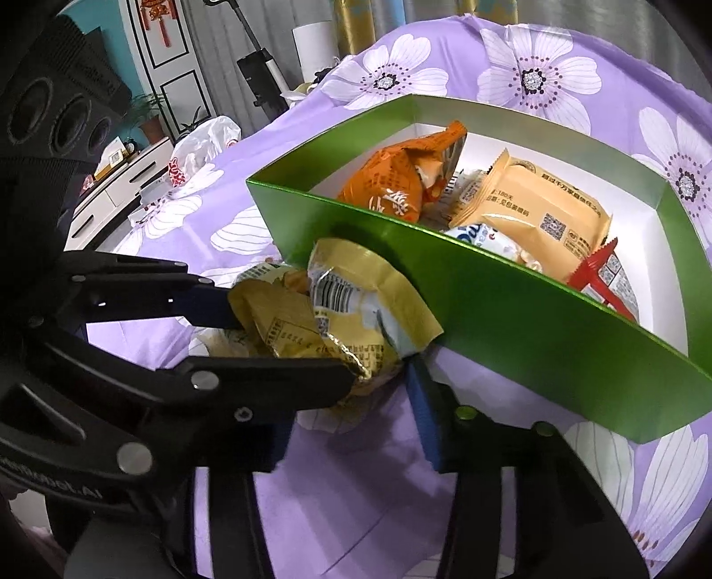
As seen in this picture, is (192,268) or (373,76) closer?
(192,268)

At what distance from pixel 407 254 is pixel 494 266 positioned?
0.109 ft

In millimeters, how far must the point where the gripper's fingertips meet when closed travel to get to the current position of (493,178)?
132

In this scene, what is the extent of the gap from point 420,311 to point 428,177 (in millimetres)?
77

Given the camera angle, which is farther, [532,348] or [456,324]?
[456,324]

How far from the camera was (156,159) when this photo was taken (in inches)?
54.50

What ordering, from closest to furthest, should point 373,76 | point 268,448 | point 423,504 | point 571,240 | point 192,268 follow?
point 268,448, point 423,504, point 571,240, point 192,268, point 373,76

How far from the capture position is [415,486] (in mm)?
92

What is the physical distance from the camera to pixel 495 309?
3.49 inches

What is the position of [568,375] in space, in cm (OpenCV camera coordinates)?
(8.6, 3.4, 8.2)

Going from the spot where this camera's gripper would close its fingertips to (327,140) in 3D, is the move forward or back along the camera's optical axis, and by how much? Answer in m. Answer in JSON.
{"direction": "forward", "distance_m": 0.042}

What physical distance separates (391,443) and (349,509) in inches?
1.42

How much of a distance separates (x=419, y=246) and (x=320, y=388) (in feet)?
0.19

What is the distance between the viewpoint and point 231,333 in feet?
0.37

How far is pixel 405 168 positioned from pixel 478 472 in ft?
0.43

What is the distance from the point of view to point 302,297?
0.382ft

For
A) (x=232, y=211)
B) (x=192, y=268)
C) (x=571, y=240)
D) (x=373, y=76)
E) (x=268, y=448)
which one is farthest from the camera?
(x=373, y=76)

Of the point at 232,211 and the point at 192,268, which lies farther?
the point at 232,211

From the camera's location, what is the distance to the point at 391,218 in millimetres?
92

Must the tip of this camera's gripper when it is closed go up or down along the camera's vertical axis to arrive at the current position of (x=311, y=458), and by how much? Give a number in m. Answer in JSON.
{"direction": "down", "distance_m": 0.040}

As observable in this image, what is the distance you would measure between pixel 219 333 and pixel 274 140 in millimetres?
342

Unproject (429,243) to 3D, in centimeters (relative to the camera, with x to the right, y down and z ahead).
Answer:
(2.4, -1.6, 8.7)

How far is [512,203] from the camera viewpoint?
124 millimetres

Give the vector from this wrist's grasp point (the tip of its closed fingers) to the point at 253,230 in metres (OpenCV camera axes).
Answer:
(-0.091, -0.089, 0.092)

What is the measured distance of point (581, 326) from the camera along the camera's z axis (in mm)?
65

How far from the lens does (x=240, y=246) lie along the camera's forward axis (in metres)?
0.21

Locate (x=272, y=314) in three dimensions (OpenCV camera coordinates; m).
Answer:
(-0.034, 0.009, 0.105)
